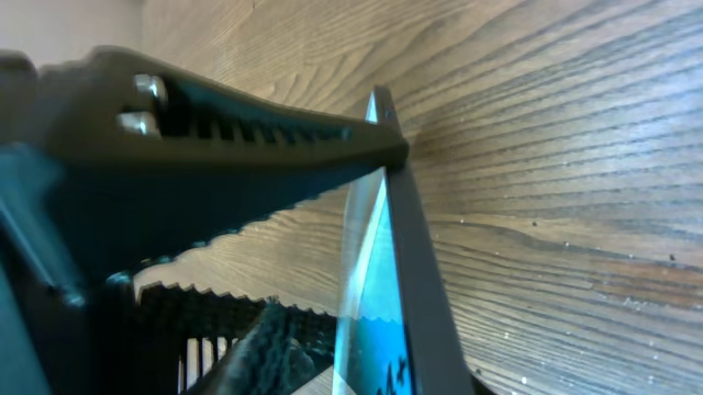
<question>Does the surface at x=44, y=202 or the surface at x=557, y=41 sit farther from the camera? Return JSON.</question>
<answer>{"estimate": "surface at x=557, y=41"}</answer>
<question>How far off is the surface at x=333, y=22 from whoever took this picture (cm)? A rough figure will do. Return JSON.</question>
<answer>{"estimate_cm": 29}</answer>
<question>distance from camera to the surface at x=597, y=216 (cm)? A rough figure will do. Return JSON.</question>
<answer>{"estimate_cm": 16}</answer>
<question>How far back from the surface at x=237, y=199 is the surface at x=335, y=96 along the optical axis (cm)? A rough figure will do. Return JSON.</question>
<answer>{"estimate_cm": 22}</answer>
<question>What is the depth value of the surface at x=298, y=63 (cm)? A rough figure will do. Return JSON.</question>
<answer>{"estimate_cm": 32}</answer>
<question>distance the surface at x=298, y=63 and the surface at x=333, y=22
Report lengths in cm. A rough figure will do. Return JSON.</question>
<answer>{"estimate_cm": 5}</answer>
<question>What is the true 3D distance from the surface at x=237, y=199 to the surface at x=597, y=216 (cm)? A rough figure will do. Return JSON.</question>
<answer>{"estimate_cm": 16}</answer>
